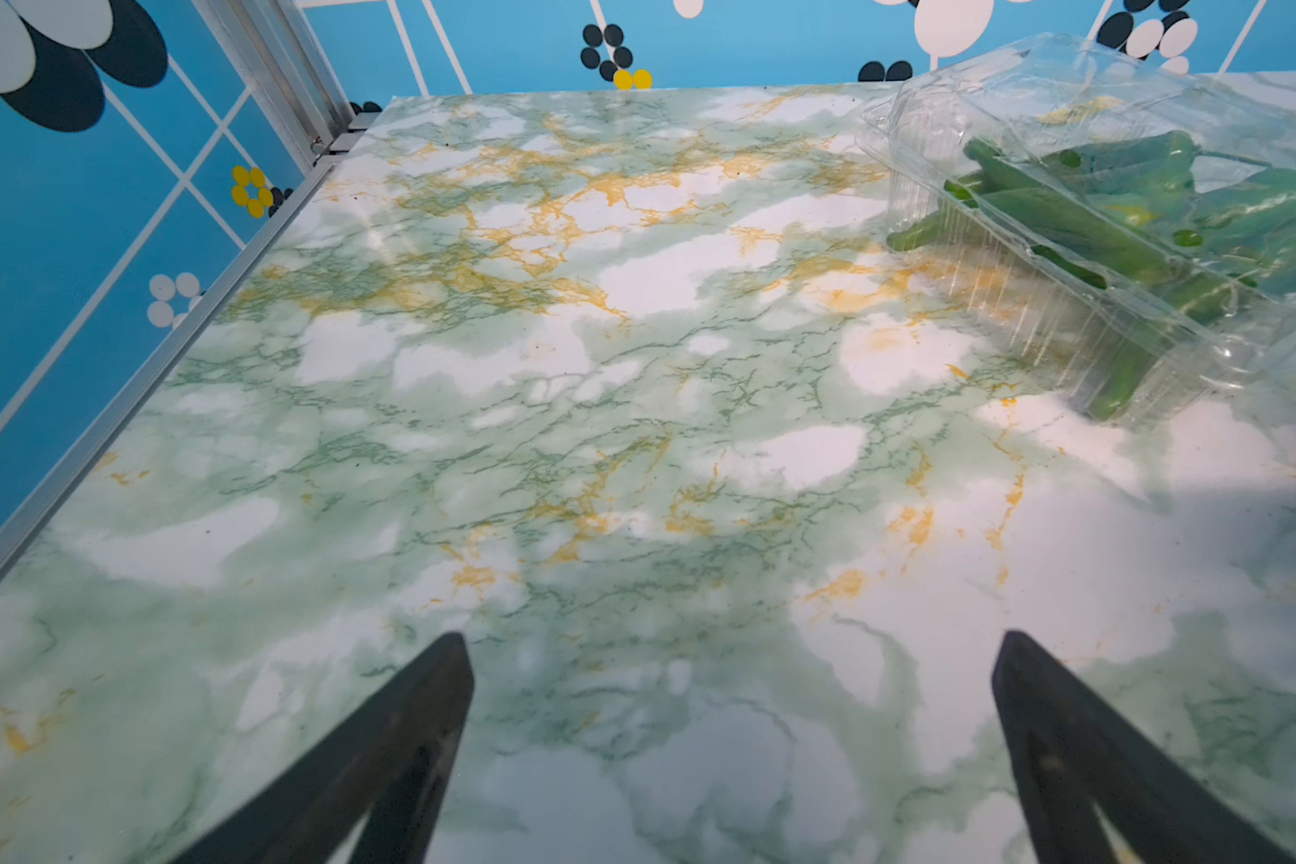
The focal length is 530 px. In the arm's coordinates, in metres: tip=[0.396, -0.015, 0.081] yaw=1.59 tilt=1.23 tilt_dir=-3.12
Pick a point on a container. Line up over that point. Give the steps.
Container: at (1153, 230)
Going straight down, the gripper lands at: (724, 744)
Error right in the picture ≈ 0.154 m
Error up in the picture ≈ 0.130 m
Picture right, in the arm's axes = (cos(yaw), sin(yaw)) = (cos(1.59), sin(1.59)) = (-0.019, 1.000)
Picture up, in the arm's axes = (-sin(yaw), cos(yaw)) = (-1.000, -0.019)
Move = error right * picture right + error up * picture up = 0.154 * (-0.019, 1.000) + 0.130 * (-1.000, -0.019) = (-0.133, 0.152) m
Target = tip + move = (0.396, -0.015) + (-0.133, 0.152) = (0.263, 0.137) m
Distance to move = sqrt((-0.133)^2 + 0.152^2) = 0.202 m
Already lined up (within 0.02 m)? 0.202 >= 0.02, so no
